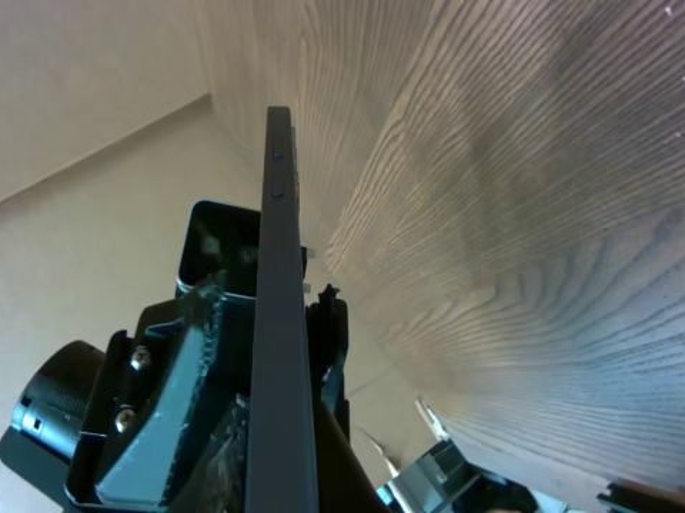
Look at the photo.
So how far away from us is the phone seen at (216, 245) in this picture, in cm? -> It's 20.6 centimetres away.
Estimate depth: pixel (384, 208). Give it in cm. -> 50.1 centimetres.
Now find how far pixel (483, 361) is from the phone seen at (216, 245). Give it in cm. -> Close to 38.9 centimetres.
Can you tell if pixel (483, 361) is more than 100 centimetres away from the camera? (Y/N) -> N
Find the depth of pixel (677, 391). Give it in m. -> Its depth is about 0.301 metres.
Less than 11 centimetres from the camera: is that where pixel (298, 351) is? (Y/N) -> Y
